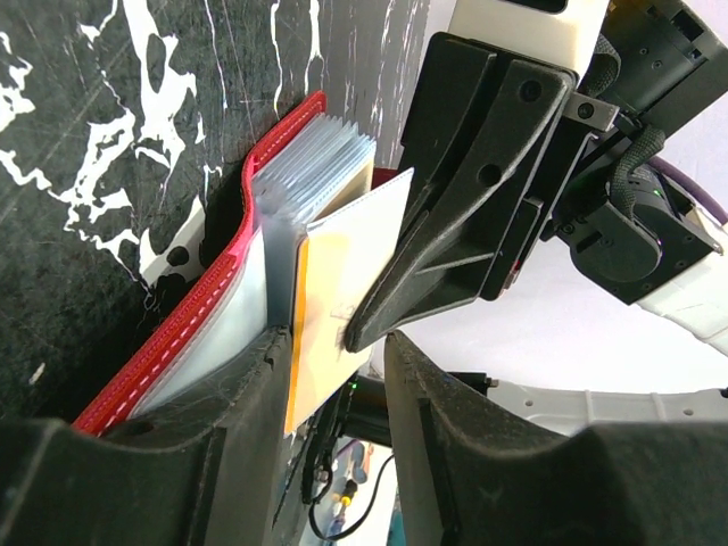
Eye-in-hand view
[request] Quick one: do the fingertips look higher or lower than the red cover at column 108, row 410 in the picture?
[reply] higher
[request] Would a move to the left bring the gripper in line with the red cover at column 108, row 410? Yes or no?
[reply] yes
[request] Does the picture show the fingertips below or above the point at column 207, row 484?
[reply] above
